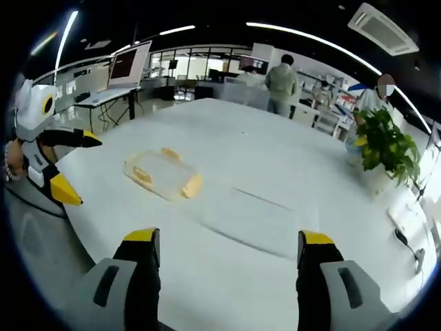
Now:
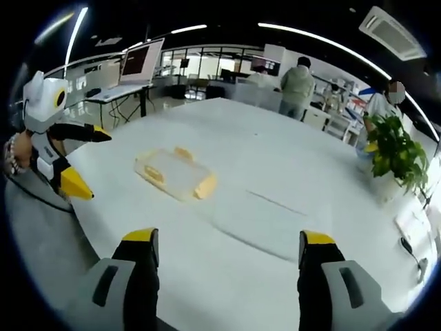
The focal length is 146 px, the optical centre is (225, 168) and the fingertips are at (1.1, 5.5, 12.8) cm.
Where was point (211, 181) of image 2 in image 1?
[198, 180]
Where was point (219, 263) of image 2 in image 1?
[209, 261]
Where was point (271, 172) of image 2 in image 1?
[259, 169]
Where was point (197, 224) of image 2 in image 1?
[185, 223]
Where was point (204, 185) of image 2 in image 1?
[192, 184]
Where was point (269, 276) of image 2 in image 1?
[260, 273]
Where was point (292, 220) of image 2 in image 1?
[280, 216]
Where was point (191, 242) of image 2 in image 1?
[180, 241]
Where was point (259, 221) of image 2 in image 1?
[247, 218]
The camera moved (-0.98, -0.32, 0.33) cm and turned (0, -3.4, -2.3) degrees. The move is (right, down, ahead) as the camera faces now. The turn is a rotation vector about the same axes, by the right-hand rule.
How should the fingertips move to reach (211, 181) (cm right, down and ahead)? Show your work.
In image 1: (198, 180)
Lens distortion: small
Corrected for the turn = (198, 180) rotated by (0, 3.4, 2.3) degrees = (206, 179)
Parallax in x = 206 − 211 = -5 px, too small to triangulate
Depth ≈ 29.5 cm
Right of the camera ≈ -3.0 cm
Down from the camera ≈ 2.7 cm
From the fingertips = (right, down, depth) − fingertips = (-3.0, 2.7, 29.5) − (1.1, 5.5, 12.8) = (-4.1, -2.8, 16.7) cm
Between the fingers? no
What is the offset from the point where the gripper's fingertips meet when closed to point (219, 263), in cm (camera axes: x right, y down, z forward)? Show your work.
In image 1: (209, 261)
Lens distortion: too large to triangulate
Depth ≈ 17.1 cm
Right of the camera ≈ -0.9 cm
Down from the camera ≈ 13.2 cm
From the fingertips = (right, down, depth) − fingertips = (-0.9, 13.2, 17.1) − (1.1, 5.5, 12.8) = (-2.0, 7.7, 4.3) cm
Between the fingers? no
